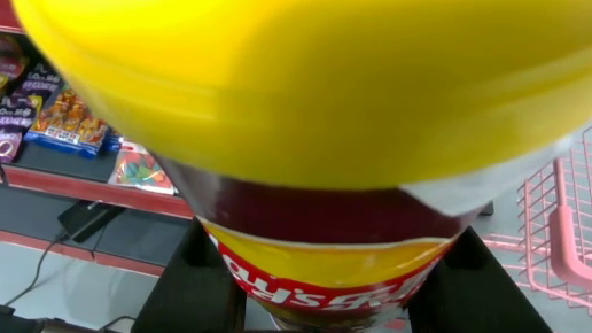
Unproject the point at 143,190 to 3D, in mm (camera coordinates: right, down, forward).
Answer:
(-278, 43, 679)

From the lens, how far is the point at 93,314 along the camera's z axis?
41.38 inches

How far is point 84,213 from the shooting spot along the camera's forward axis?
105.9 centimetres

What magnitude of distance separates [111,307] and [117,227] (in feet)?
0.735

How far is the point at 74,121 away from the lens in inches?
28.47

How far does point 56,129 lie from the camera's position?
717 millimetres

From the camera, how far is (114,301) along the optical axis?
1.061m

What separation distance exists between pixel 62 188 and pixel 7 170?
0.381 feet

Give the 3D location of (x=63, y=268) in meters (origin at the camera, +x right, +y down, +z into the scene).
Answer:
(-0.689, 0.302, 1.093)

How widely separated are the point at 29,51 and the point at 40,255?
0.606 meters

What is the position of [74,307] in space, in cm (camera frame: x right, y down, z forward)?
(-63.7, 40.4, 105.9)

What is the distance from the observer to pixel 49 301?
3.500 feet

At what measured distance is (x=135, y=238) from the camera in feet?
3.489

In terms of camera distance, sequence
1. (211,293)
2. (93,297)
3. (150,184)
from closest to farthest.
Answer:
(211,293) < (150,184) < (93,297)

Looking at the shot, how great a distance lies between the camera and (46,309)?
1.061 m

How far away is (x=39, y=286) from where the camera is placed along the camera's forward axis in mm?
1081

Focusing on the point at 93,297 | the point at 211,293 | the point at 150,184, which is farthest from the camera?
the point at 93,297

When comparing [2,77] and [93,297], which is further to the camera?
[93,297]

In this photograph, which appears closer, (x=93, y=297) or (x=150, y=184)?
(x=150, y=184)

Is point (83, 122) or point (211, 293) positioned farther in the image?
point (83, 122)

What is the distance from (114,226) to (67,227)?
0.402ft

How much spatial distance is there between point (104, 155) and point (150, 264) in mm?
438

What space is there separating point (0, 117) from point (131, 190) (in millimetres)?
350
